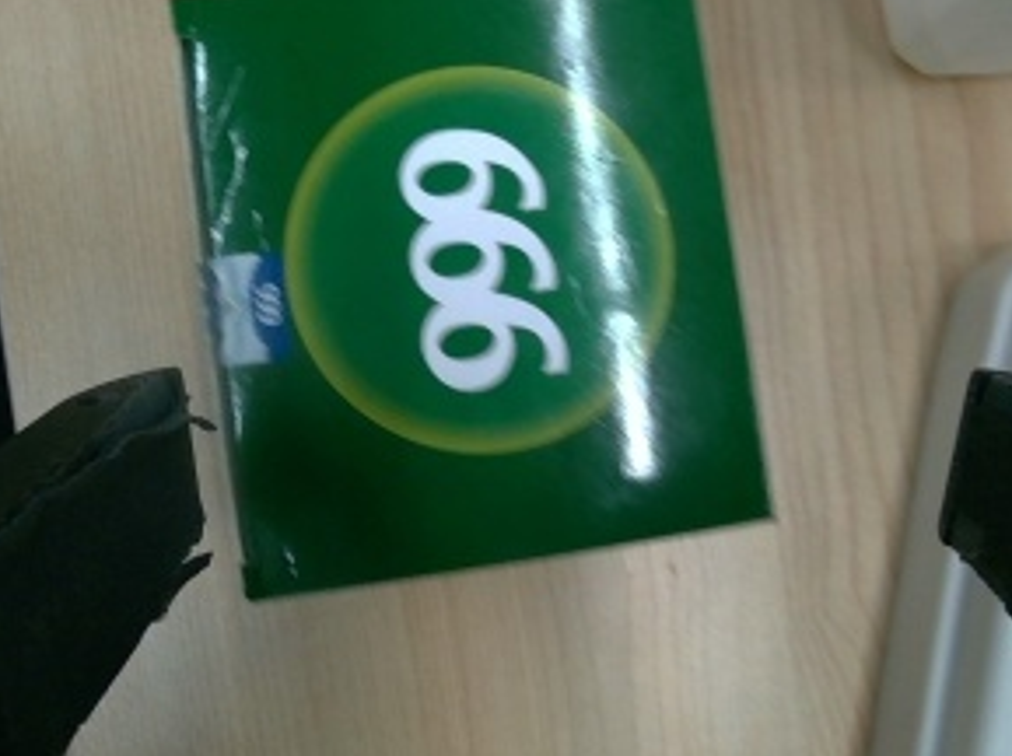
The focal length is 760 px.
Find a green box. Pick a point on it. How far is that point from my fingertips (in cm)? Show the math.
Where the fingertips would meet: at (566, 393), depth ≈ 11.2 cm
Green box: at (474, 306), depth ≈ 10.6 cm
Ahead = object depth - fingertip depth = 10.6 - 11.2 = -0.6 cm
Right of the fingertips ≈ -1.3 cm
Down from the fingertips ≈ -1.3 cm
Straight-line distance = √(ahead² + right² + down²) = √((-0.6)² + (-1.3)² + (-1.3)²) = 1.9 cm
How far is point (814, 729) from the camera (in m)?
0.18
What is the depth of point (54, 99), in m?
0.18
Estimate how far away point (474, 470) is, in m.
0.10
